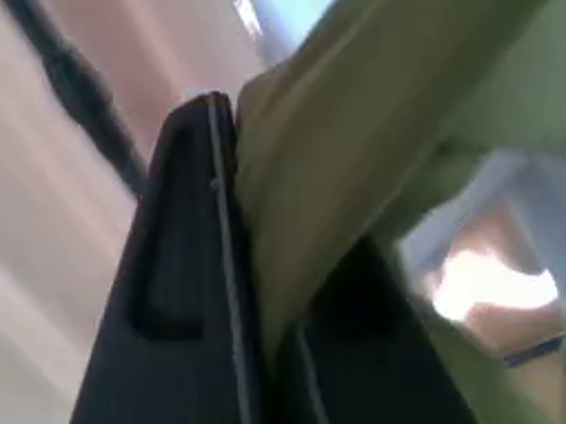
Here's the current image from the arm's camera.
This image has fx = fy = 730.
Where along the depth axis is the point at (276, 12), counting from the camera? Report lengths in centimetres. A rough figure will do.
It's 61 cm away.
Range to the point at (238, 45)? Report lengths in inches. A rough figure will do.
It's about 27 in away.
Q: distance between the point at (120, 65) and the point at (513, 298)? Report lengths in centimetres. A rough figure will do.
Best guess: 72 cm.
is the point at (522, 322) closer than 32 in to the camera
no
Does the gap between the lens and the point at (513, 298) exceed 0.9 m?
yes
